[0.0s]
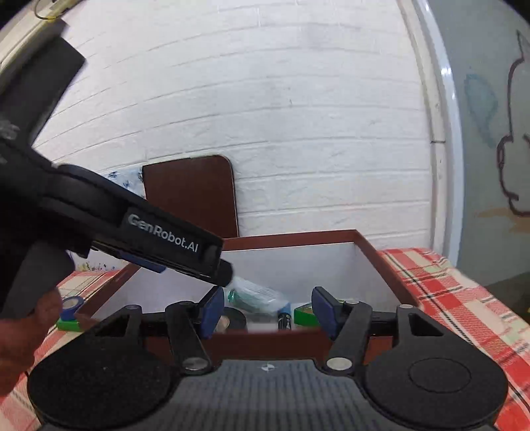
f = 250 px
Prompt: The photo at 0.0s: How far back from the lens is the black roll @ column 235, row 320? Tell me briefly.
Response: It's roughly 28.9 cm from the lens.

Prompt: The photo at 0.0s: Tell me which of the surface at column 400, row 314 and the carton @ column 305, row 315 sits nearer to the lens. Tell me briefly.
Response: The surface at column 400, row 314 is closest.

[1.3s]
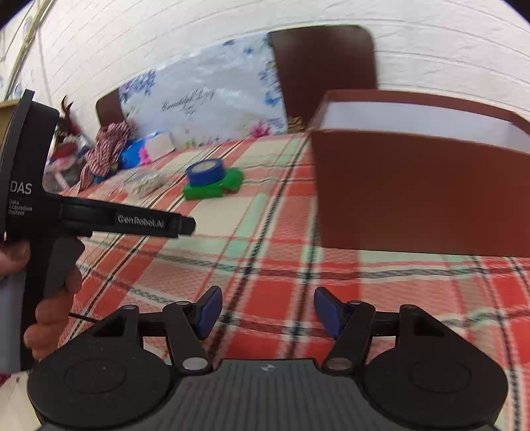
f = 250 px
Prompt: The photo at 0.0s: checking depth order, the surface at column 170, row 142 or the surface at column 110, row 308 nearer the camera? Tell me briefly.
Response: the surface at column 110, row 308

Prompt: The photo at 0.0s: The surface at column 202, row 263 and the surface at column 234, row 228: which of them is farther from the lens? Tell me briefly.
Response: the surface at column 234, row 228

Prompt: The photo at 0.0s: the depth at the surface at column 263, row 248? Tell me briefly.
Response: 32.2 cm or so.

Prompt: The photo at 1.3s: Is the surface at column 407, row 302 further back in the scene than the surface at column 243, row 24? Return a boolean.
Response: False

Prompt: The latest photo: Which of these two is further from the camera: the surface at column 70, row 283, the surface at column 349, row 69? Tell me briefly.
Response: I think the surface at column 349, row 69.

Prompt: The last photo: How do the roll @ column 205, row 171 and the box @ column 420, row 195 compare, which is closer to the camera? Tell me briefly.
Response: The box, by the look of it.

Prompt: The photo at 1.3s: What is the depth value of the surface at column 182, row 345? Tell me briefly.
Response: It's roughly 6.4 cm from the lens.

